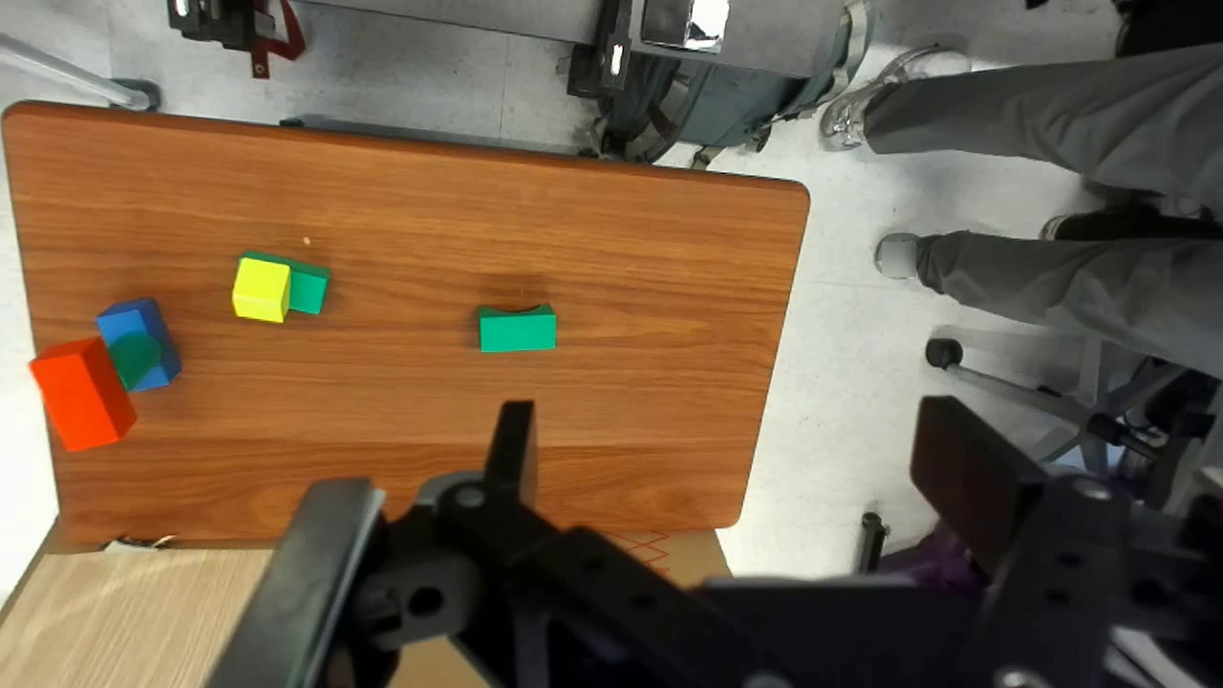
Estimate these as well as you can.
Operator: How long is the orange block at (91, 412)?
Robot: 6 centimetres or so.
